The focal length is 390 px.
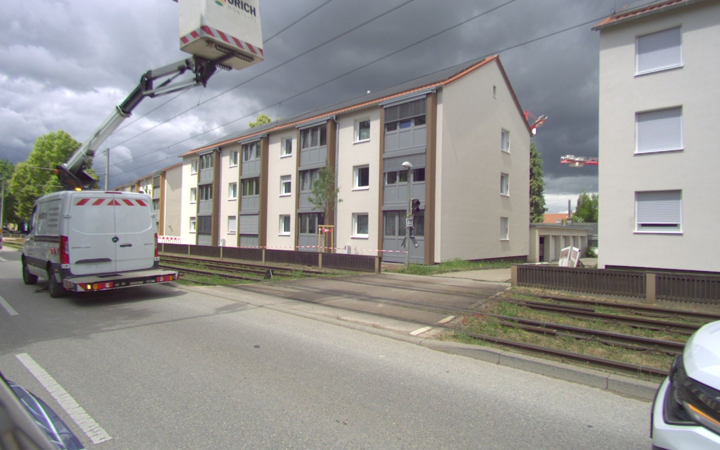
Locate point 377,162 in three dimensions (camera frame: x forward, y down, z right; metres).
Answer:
(21.24, -3.27, 0.96)

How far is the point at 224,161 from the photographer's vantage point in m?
32.6

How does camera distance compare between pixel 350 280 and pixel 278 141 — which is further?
pixel 278 141

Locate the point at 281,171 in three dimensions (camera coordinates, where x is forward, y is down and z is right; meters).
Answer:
(27.14, -3.58, -5.42)

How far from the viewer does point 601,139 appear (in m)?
14.1

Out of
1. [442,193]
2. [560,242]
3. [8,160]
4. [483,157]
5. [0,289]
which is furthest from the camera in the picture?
[8,160]

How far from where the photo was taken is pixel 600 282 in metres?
9.27

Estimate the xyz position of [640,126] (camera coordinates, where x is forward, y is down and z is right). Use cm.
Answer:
(1349, -328, 960)

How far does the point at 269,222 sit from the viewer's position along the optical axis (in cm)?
2803

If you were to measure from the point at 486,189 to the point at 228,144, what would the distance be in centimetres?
2039

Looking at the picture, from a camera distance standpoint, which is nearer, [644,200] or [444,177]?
[644,200]

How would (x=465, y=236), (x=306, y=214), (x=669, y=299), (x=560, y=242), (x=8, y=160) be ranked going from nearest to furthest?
1. (x=669, y=299)
2. (x=465, y=236)
3. (x=306, y=214)
4. (x=560, y=242)
5. (x=8, y=160)

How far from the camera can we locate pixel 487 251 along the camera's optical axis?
22.1 meters

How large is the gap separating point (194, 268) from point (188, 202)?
74.6ft

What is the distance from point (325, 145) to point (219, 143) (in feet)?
43.2

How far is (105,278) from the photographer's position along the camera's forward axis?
25.8ft

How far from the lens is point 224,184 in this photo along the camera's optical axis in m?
32.5

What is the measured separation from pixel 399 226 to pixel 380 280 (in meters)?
8.17

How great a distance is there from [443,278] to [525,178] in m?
15.8

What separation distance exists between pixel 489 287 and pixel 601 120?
8.35 m

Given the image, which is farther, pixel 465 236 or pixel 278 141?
pixel 278 141

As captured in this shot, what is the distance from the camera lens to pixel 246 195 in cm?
3016

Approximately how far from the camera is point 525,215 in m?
26.3
